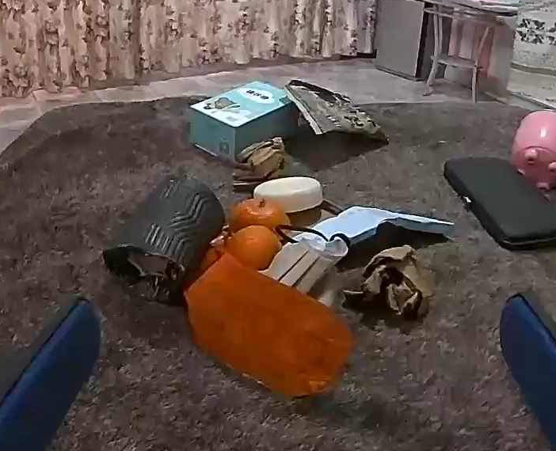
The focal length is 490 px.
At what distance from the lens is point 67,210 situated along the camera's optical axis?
407 millimetres

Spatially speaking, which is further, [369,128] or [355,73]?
[355,73]

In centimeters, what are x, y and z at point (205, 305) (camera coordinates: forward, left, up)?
(28.6, 4.3, -4.8)

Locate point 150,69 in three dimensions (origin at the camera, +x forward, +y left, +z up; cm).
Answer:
(248.1, 69.1, 82.6)

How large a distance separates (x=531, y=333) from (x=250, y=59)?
2.88 meters

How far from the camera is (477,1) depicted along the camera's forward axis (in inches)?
91.38

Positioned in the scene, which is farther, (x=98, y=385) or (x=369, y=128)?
(x=369, y=128)

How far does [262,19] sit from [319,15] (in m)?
0.40

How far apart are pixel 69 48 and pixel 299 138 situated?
207.0cm

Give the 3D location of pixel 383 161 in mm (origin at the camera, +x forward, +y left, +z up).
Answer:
(530, -117, 70)

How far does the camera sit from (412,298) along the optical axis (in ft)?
1.00

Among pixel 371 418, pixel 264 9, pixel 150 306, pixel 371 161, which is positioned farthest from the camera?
pixel 264 9

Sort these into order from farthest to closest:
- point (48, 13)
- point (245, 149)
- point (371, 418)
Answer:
point (48, 13), point (245, 149), point (371, 418)

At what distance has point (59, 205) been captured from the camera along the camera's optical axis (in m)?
0.41

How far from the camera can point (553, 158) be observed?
459 millimetres

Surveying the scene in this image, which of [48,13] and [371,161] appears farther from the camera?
[48,13]

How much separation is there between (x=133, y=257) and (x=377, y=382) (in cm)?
19.1

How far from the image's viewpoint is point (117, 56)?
2.33 meters

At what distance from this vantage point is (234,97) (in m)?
0.54

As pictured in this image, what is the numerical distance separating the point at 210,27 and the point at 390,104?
2184 mm

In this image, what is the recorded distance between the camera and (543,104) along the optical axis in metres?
2.03

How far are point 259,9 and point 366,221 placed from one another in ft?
8.52

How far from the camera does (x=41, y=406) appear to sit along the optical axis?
0.257 ft
